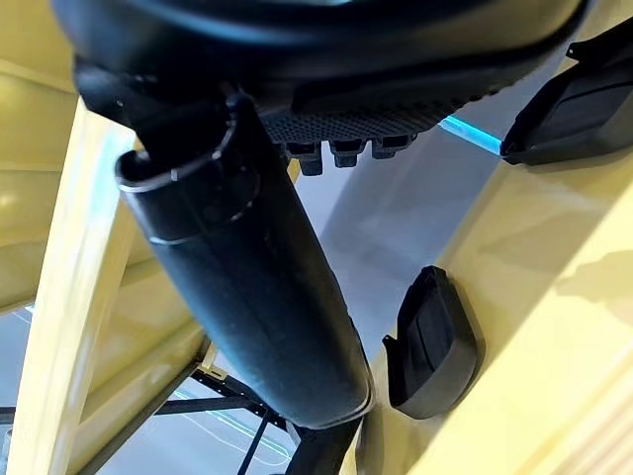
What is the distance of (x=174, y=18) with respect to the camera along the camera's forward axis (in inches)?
1.59

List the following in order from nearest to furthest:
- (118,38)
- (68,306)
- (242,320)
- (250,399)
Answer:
(118,38), (242,320), (68,306), (250,399)

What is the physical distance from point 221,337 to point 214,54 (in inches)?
2.11

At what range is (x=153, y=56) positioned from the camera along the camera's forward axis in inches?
1.67

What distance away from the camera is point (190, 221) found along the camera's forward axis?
50 millimetres

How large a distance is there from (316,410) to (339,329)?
2.5 centimetres

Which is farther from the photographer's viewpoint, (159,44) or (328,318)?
(328,318)

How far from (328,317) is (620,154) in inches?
13.55

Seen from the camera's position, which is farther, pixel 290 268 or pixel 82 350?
pixel 82 350

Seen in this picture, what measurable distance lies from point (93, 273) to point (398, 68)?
0.246m

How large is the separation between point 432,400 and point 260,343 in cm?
32.3

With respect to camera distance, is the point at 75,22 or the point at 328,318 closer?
the point at 75,22

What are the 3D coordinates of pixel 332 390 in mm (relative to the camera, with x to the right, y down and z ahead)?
(4, 37, 77)

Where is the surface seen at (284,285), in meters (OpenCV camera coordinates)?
(-0.007, 0.008, 0.060)

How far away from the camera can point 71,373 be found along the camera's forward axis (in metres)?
0.243

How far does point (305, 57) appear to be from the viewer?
0.148 ft

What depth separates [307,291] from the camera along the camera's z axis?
6.3 centimetres

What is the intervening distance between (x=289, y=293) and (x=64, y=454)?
1.240ft

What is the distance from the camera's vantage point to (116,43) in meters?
0.041

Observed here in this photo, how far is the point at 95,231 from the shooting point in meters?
0.206

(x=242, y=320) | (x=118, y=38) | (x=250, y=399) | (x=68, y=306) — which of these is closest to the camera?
(x=118, y=38)

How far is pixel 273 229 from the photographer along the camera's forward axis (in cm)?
5.5

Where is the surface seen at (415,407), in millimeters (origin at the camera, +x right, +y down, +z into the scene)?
(111, 180, 334)
